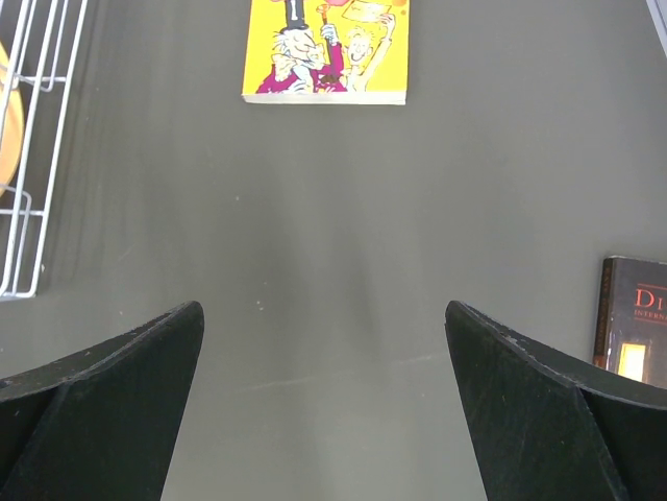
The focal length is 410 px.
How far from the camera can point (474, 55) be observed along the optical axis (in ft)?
1.055

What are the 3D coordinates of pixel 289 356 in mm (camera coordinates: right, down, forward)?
(-32, 74, 297)

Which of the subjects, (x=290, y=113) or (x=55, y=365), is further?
(x=290, y=113)

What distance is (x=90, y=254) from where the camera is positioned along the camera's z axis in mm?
322

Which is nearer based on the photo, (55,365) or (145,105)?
(55,365)

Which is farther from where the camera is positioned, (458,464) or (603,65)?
(603,65)

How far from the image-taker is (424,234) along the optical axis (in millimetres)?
303

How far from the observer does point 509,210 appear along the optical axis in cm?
30.1

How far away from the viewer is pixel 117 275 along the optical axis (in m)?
0.317

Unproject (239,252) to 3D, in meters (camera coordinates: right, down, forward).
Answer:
(-0.072, -0.001, 0.312)

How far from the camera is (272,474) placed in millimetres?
285

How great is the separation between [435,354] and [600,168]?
0.606ft

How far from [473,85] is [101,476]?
0.334 meters

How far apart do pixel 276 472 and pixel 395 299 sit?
14.8 cm

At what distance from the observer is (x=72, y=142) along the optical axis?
338 millimetres

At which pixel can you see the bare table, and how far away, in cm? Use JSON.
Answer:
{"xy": [324, 308], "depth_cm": 30.0}

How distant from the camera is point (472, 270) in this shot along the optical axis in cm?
29.6

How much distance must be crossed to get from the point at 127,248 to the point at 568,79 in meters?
0.368
